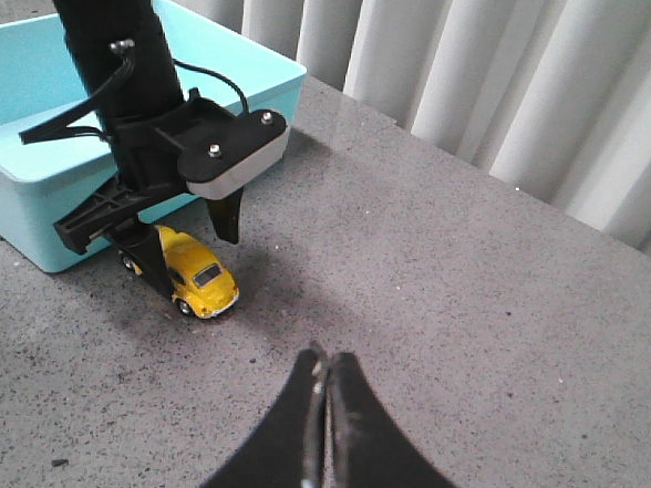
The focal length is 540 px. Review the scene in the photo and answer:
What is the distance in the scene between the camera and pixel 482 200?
62.6cm

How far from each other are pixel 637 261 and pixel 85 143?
600mm

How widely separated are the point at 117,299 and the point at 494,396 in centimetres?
30.5

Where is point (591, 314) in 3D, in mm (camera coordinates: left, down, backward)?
(-250, 67, -511)

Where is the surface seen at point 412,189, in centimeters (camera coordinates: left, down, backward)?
(-10.0, -6.2, -62.1)

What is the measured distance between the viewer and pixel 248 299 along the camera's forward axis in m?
0.456

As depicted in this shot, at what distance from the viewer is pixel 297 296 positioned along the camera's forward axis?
469mm

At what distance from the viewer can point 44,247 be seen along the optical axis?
0.418 m

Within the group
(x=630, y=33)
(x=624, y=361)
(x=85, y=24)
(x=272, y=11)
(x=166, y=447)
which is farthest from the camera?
(x=272, y=11)

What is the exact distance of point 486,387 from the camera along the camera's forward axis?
0.429 metres

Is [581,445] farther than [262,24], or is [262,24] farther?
[262,24]

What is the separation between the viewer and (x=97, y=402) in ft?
1.205

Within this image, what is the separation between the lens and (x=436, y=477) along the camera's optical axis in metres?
0.069

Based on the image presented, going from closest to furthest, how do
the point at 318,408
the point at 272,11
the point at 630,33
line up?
the point at 318,408
the point at 630,33
the point at 272,11

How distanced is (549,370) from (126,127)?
37.3 cm

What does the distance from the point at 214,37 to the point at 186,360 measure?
0.389m

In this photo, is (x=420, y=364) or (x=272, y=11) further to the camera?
(x=272, y=11)

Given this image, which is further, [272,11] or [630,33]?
[272,11]

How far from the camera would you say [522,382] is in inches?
17.23

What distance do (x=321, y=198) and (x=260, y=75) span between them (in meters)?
0.158

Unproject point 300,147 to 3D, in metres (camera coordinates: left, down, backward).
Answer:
(0.030, -0.115, -0.647)

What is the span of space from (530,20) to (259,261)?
0.410 meters

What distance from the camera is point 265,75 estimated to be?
60.4 cm
